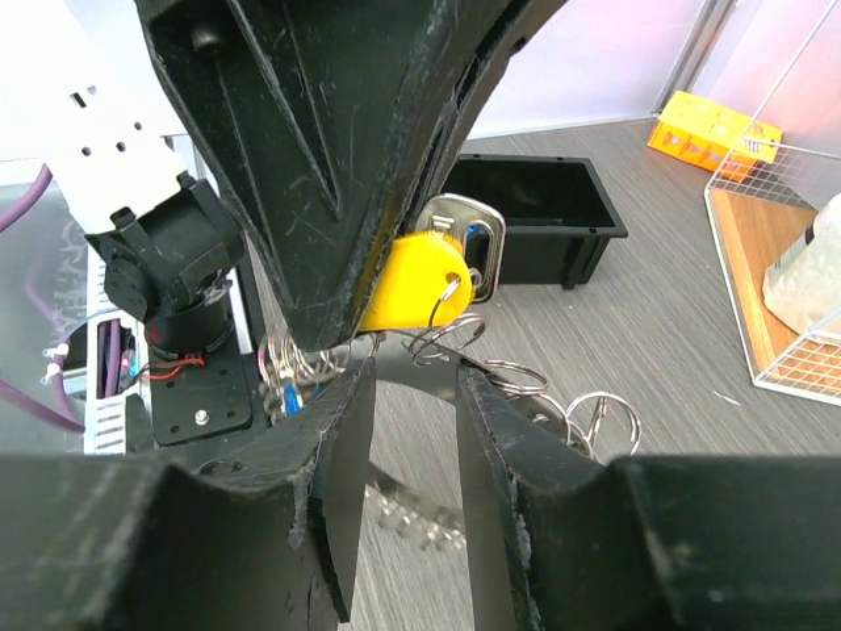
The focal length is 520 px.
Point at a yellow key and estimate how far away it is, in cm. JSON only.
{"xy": [425, 281], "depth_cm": 11.8}
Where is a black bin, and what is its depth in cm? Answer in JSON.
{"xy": [553, 203], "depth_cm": 56.8}
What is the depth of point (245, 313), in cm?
46.3
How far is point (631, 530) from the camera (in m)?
0.034
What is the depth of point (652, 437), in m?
0.424
